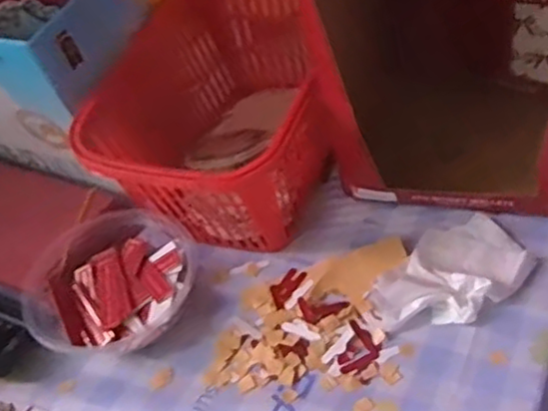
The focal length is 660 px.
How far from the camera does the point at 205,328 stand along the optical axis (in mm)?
494

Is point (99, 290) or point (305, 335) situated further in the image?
point (99, 290)

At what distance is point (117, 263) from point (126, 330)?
0.055m

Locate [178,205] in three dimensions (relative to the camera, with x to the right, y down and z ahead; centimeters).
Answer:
(-6.5, 0.2, 51.3)

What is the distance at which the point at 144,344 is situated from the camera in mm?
492

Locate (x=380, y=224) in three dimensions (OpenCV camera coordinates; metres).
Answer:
(0.085, 0.016, 0.514)

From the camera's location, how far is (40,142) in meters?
0.571

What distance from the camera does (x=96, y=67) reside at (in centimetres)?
51.9

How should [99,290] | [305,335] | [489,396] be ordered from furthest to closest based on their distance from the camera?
[99,290] > [305,335] > [489,396]

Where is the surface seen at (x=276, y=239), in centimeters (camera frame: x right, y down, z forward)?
(0.5, 2.7, 50.5)

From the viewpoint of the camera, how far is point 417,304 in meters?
0.449

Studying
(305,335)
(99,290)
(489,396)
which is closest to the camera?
(489,396)

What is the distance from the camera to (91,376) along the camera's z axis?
0.489 metres

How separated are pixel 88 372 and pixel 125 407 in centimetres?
4.1

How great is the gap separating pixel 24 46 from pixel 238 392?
26.1 cm

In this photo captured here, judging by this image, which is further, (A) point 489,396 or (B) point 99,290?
(B) point 99,290

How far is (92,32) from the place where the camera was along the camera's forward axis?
1.676 feet

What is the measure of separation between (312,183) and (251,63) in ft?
0.527

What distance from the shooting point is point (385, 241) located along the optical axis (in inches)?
19.74

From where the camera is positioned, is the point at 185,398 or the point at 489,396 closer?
the point at 489,396

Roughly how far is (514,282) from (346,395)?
14.2cm

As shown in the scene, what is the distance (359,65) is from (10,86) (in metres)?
0.289

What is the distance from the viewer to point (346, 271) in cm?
49.4
